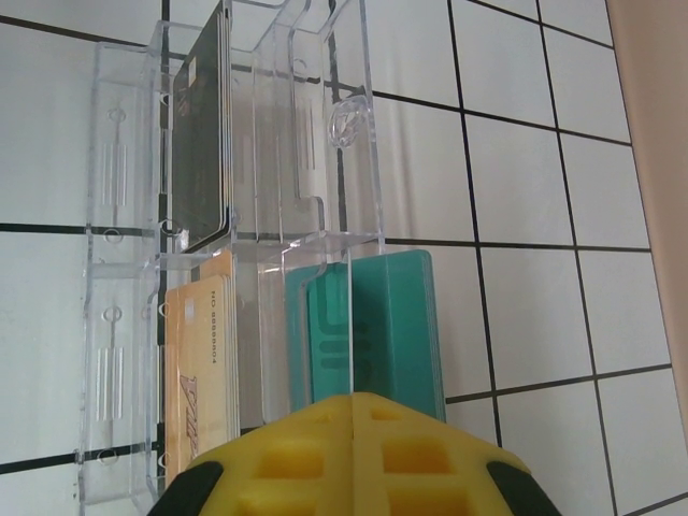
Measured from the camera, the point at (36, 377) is 0.178 m away.
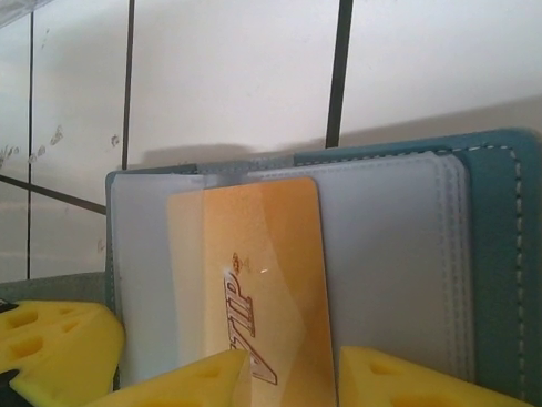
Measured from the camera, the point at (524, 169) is 0.071 m away.
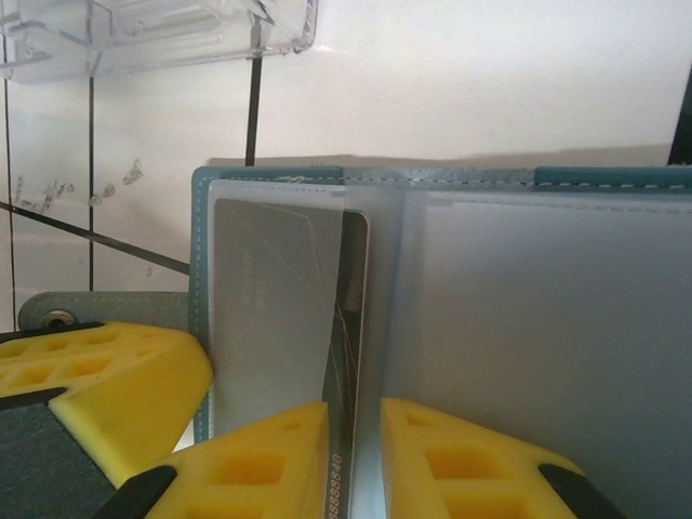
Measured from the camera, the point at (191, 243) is 0.131 m away.
